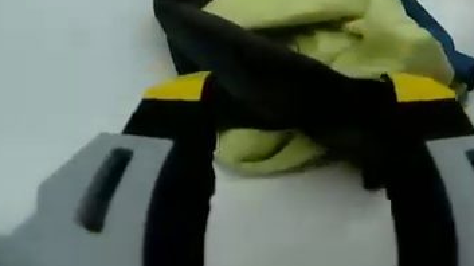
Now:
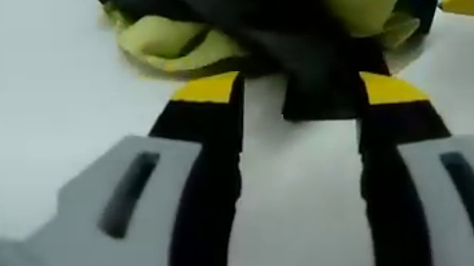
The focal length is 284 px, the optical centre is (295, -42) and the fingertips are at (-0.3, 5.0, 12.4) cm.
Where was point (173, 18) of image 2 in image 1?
[260, 128]
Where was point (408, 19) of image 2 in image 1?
[458, 85]
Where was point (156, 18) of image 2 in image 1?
[246, 130]
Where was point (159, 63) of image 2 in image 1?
[251, 167]
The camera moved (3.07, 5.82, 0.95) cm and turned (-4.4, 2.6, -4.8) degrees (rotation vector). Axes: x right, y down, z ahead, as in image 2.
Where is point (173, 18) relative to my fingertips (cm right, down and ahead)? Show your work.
Match in image 1: (260, 128)
Lens distortion: too large to triangulate
Depth ~ 15.1 cm
Right of the camera ~ -7.0 cm
Down from the camera ~ 3.5 cm
From the fingertips = (right, down, depth) - fingertips = (-7.0, 3.5, 15.1) - (-0.3, 5.0, 12.4) = (-6.7, -1.5, 2.7) cm
If I closed now, would that point be between the fingertips? no
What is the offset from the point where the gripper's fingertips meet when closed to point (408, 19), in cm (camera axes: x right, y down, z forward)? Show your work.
Match in image 1: (458, 85)
Lens distortion: too large to triangulate
Depth ~ 18.5 cm
Right of the camera ~ 8.0 cm
Down from the camera ~ 4.3 cm
From the fingertips = (right, down, depth) - fingertips = (8.0, 4.3, 18.5) - (-0.3, 5.0, 12.4) = (8.3, -0.7, 6.1) cm
If I closed now, would that point be between the fingertips? no
